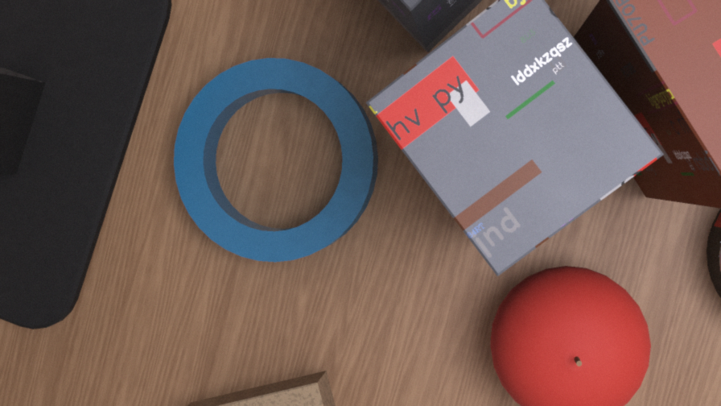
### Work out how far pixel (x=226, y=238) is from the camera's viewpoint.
approximately 19.3 in

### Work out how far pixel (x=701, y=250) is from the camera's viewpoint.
approximately 19.0 in

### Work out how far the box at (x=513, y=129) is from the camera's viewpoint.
approximately 11.8 in

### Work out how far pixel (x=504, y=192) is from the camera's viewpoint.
approximately 11.8 in

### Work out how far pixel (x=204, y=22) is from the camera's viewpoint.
approximately 20.2 in

